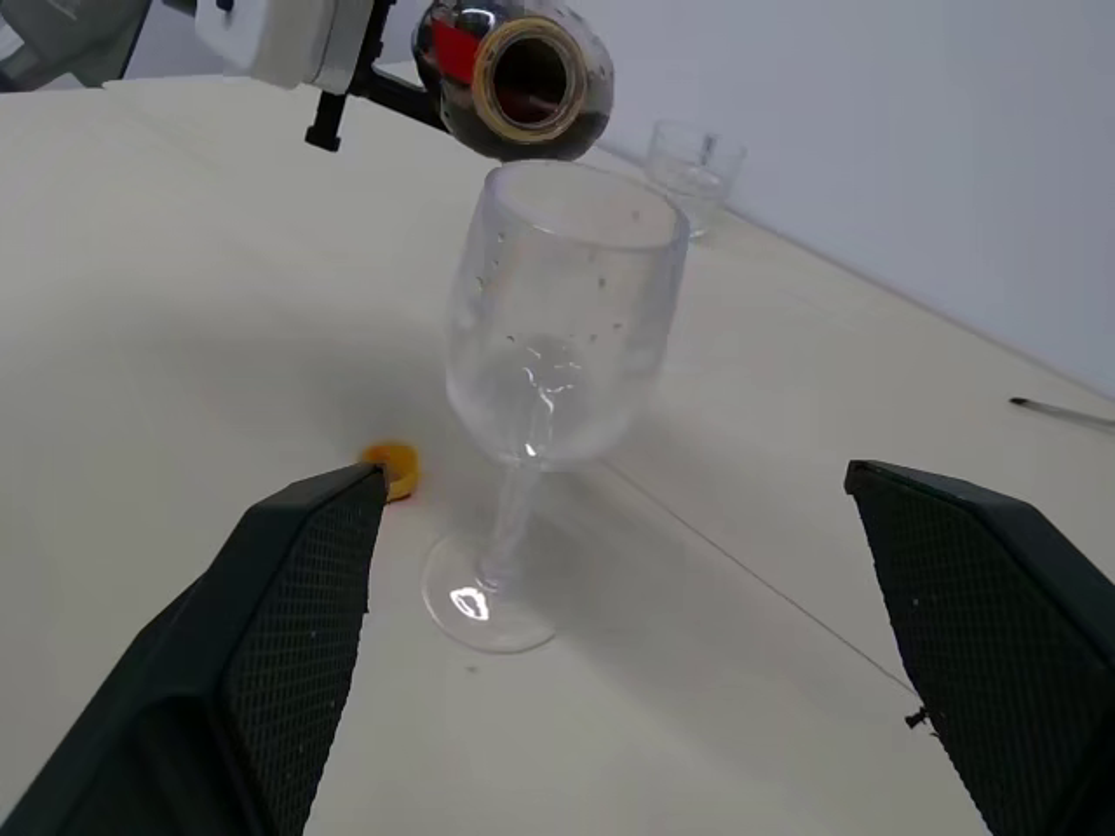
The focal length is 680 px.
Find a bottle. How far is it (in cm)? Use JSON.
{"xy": [497, 77], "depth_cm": 19.2}
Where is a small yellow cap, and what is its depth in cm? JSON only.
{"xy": [405, 478], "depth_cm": 31.2}
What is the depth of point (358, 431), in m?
0.35
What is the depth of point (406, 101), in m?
0.24
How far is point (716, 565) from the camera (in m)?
0.33
